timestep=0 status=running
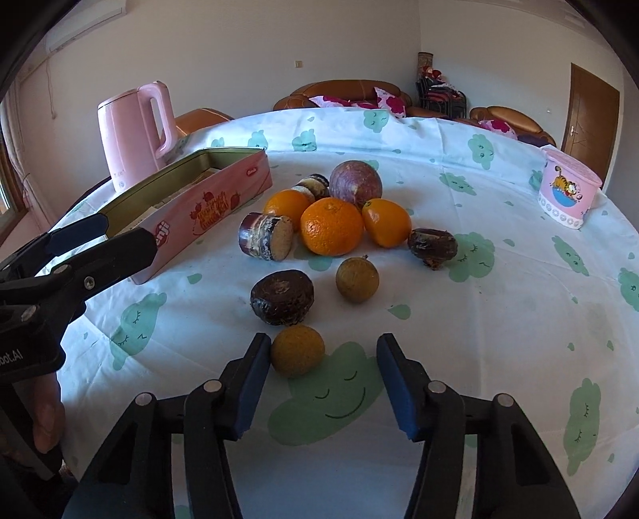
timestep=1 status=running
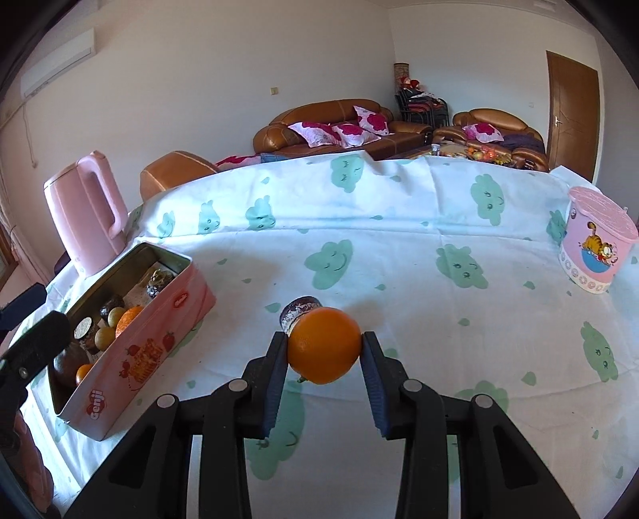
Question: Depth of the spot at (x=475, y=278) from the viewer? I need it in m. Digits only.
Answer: 0.186

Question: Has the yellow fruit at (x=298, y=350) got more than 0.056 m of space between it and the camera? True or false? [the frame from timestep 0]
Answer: true

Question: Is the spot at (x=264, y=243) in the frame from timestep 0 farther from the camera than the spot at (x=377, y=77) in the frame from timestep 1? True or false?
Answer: false

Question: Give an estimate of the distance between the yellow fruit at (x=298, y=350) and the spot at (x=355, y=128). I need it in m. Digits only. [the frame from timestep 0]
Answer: 0.356

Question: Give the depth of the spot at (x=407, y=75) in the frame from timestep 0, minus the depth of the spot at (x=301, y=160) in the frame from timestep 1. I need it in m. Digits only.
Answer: 2.409

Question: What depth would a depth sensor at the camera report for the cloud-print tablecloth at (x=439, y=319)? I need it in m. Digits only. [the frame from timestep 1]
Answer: 0.164

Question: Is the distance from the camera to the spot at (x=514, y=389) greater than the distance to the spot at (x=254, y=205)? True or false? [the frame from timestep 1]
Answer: false

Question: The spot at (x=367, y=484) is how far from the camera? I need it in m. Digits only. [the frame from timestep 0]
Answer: 0.076

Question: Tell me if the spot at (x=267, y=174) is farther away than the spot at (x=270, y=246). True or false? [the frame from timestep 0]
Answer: true

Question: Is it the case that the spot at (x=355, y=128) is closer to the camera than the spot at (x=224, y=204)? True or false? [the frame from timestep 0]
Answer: false

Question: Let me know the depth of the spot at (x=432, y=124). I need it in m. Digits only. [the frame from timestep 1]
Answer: 2.746

